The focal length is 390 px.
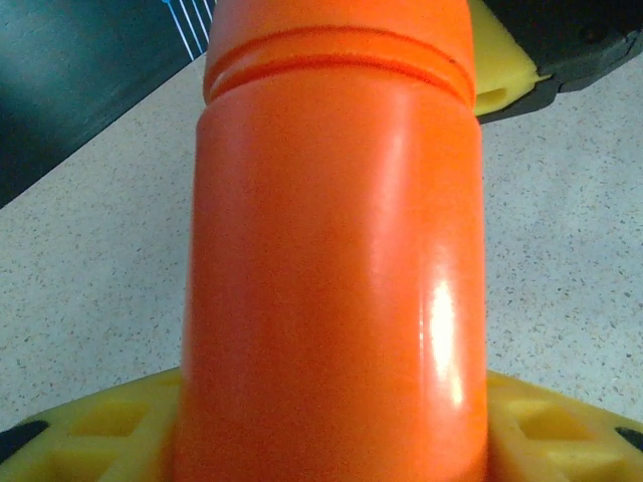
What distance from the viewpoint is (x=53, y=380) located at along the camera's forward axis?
0.293m

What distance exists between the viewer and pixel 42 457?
53mm

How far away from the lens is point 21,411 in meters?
0.282

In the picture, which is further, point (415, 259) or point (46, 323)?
point (46, 323)

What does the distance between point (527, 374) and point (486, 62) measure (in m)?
0.224

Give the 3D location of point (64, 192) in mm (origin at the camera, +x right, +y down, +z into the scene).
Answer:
(-276, -52, 416)

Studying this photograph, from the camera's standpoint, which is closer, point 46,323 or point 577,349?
point 577,349

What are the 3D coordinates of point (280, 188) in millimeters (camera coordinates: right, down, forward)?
(-5, -7, 52)

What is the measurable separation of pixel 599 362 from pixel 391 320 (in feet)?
0.892

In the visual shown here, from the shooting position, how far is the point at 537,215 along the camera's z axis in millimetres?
323

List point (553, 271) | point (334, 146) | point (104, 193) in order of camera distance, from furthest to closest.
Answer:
point (104, 193) > point (553, 271) > point (334, 146)

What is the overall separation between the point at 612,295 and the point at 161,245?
1.194ft

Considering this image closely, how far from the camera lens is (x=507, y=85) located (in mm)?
97

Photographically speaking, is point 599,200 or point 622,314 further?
point 599,200

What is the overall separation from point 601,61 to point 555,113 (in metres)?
0.351

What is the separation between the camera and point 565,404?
64 mm

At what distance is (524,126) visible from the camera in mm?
385

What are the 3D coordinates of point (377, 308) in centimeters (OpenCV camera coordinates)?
(0.7, 0.9, 5.1)

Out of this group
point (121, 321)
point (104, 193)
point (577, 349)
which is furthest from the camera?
point (104, 193)

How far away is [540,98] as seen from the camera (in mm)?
106

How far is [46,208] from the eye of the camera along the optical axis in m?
0.405

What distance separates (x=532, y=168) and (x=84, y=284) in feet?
1.358

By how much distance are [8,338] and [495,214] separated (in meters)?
0.419
